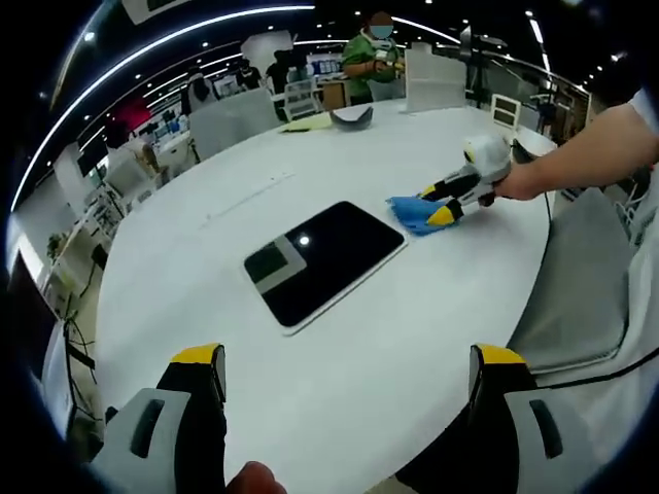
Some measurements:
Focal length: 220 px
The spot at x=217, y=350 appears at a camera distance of 3.5 inches.
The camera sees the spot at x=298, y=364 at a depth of 9.2 inches.
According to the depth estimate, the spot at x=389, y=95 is 50.3 inches from the camera.
